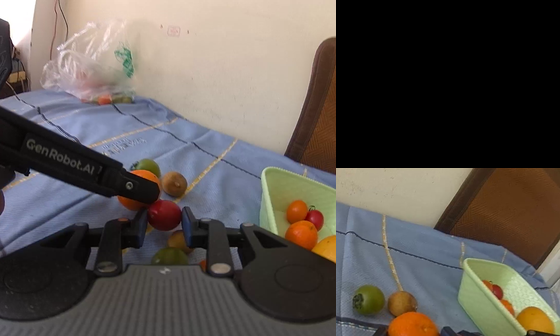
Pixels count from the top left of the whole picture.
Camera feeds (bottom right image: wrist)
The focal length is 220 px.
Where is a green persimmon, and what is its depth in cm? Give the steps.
Pixel: (369, 300)
Edges: (352, 300), (385, 300)
Size in the image = 385 - 352 = 33 px
Real size ≈ 3.0 cm
Distance from the camera = focal length · real size / size in the image = 220 · 3.0 / 33 = 20.0 cm
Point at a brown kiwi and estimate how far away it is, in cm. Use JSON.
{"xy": [402, 304], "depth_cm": 20.6}
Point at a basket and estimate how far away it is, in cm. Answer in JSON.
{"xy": [474, 297], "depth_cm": 27.2}
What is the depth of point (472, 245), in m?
0.469
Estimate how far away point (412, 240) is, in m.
0.380
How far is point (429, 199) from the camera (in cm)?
40.9
